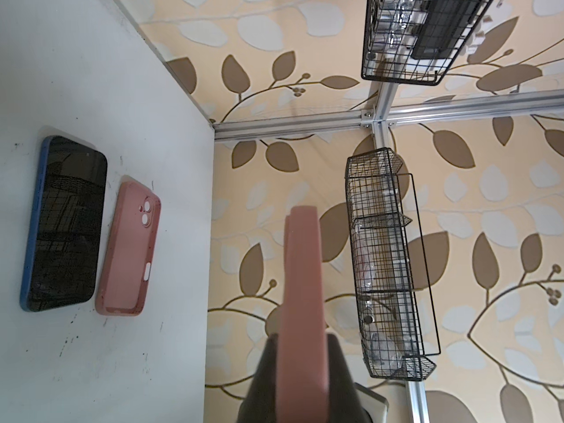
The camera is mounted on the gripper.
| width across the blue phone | 68 mm. |
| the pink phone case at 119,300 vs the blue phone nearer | The blue phone. |
